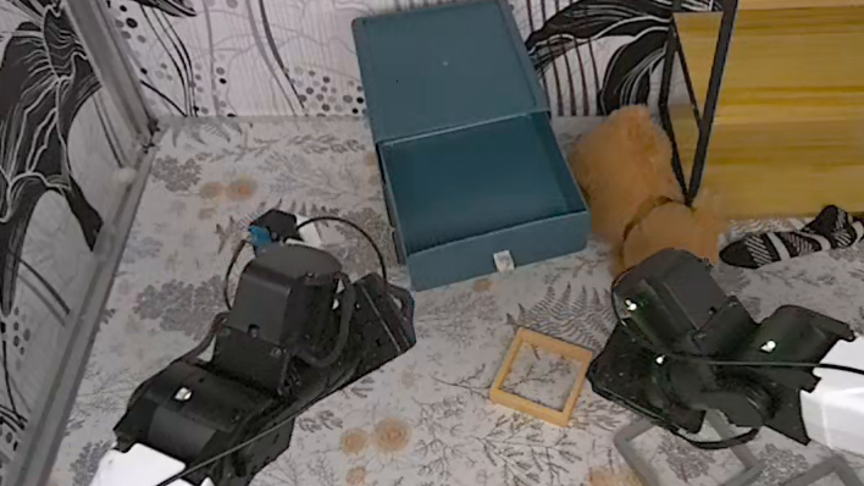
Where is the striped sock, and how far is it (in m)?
(829, 226), 1.099 m
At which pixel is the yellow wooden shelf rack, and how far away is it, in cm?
(829, 45), 108.5 cm
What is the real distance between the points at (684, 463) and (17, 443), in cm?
73.2
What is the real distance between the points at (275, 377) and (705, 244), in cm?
55.4
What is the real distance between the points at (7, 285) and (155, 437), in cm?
58.5
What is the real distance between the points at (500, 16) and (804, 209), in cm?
45.2
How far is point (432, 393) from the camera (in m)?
0.978
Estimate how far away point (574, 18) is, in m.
1.161
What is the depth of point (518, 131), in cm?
100.8
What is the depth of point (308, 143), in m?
1.214
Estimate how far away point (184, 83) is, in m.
1.230
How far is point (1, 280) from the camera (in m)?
0.962
